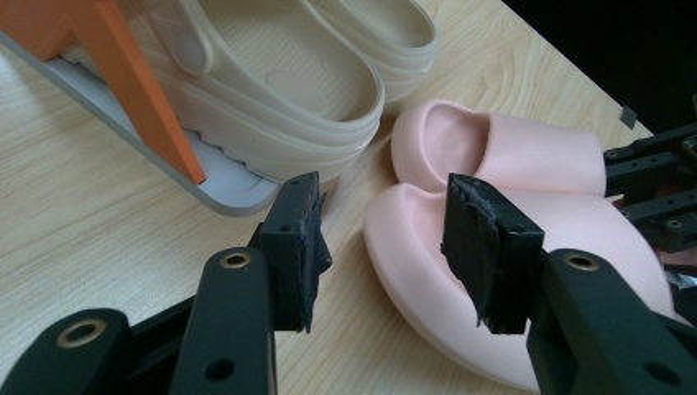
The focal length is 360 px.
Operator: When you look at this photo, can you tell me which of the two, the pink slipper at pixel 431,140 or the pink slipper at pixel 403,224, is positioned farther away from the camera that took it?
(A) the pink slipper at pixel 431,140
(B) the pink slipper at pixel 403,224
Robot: (A)
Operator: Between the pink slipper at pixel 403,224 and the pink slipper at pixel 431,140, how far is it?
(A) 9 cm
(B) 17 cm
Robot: (A)
